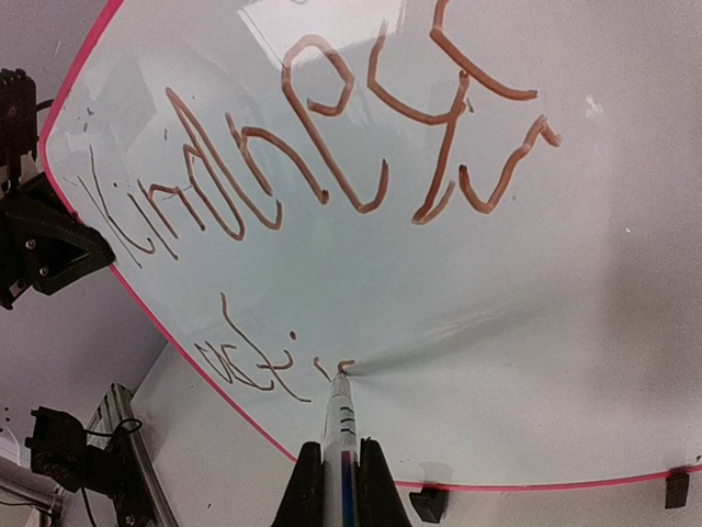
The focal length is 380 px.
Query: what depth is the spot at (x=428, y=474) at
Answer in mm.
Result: ~202 mm
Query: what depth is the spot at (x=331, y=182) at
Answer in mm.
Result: ~111 mm
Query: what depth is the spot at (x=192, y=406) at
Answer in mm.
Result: ~445 mm
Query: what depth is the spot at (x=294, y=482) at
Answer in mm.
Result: ~72 mm
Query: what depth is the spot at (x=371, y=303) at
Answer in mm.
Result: ~134 mm
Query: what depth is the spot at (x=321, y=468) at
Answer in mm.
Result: ~84 mm
